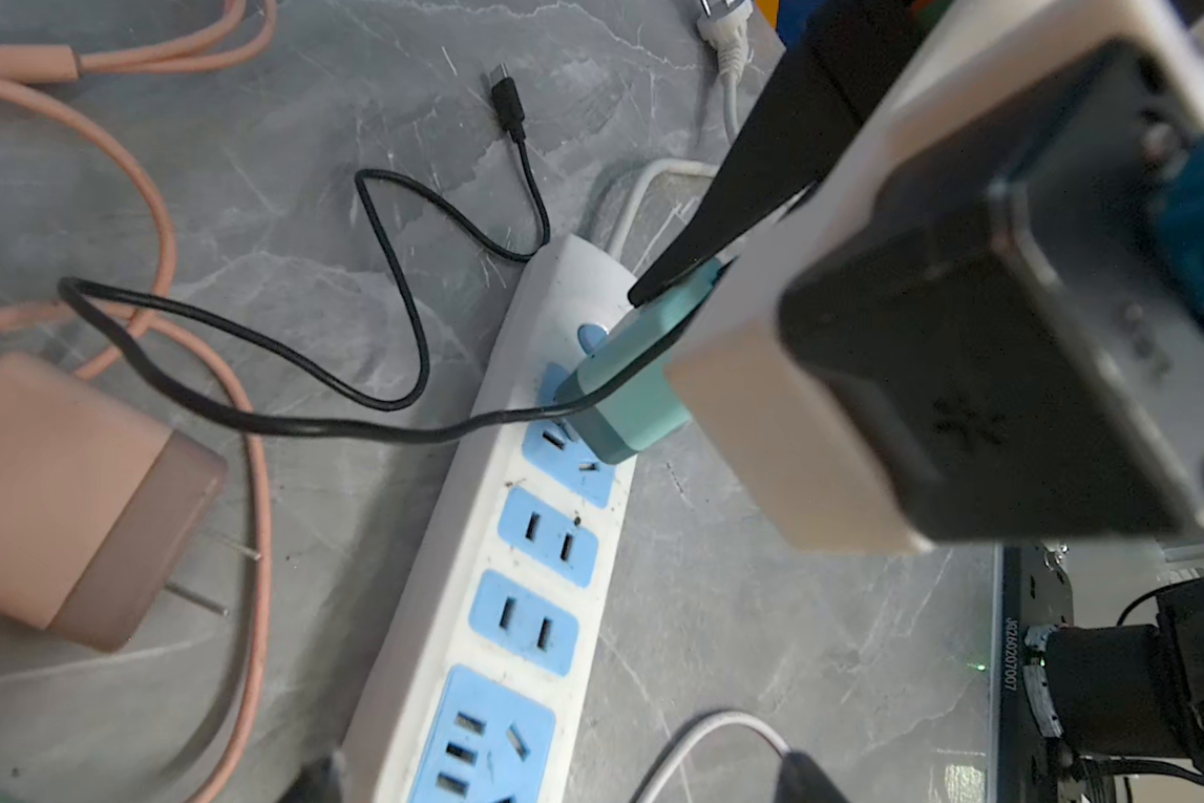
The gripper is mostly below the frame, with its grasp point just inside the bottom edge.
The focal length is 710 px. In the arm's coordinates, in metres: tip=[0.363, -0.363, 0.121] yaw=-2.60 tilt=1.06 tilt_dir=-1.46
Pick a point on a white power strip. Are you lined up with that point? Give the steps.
White power strip: at (506, 580)
Going straight down, the gripper lands at: (307, 776)
Error right in the image ≈ 0.037 m
Error up in the image ≈ 0.043 m
Image right, in the arm's axes = (cos(yaw), sin(yaw)) = (cos(-2.60), sin(-2.60)) = (-0.857, -0.516)
Image up, in the arm's axes = (-sin(yaw), cos(yaw)) = (0.516, -0.857)
Move = error right · image right + error up · image up = 0.037 · (-0.857, -0.516) + 0.043 · (0.516, -0.857) = (-0.010, -0.056) m
New position = tip + move = (0.363, -0.363) + (-0.010, -0.056) = (0.353, -0.419) m
Distance to move = √((-0.010)² + (-0.056)²) = 0.057 m
Lined up (within 0.02 m)? 0.057 ≥ 0.02, so no
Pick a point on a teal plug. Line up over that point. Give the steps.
Teal plug: at (636, 396)
Going straight down, the gripper lands at: (307, 776)
Error right in the image ≈ 0.046 m
Error up in the image ≈ 0.080 m
Image right, in the arm's axes = (cos(yaw), sin(yaw)) = (cos(-2.60), sin(-2.60)) = (-0.857, -0.516)
Image up, in the arm's axes = (-sin(yaw), cos(yaw)) = (0.516, -0.857)
Move = error right · image right + error up · image up = 0.046 · (-0.857, -0.516) + 0.080 · (0.516, -0.857) = (0.002, -0.092) m
New position = tip + move = (0.363, -0.363) + (0.002, -0.092) = (0.365, -0.455) m
Distance to move = √(0.002² + (-0.092)²) = 0.092 m
Already lined up (within 0.02 m)? 0.092 ≥ 0.02, so no
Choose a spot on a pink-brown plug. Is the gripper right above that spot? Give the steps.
Pink-brown plug: at (39, 502)
Going straight down, the gripper lands at: (307, 776)
Error right in the image ≈ -0.067 m
Error up in the image ≈ 0.044 m
Image right, in the arm's axes = (cos(yaw), sin(yaw)) = (cos(-2.60), sin(-2.60)) = (-0.857, -0.516)
Image up, in the arm's axes = (-sin(yaw), cos(yaw)) = (0.516, -0.857)
Move = error right · image right + error up · image up = -0.067 · (-0.857, -0.516) + 0.044 · (0.516, -0.857) = (0.080, -0.003) m
New position = tip + move = (0.363, -0.363) + (0.080, -0.003) = (0.443, -0.366) m
Distance to move = √(0.080² + (-0.003)²) = 0.080 m
Lined up (within 0.02 m)? 0.080 ≥ 0.02, so no
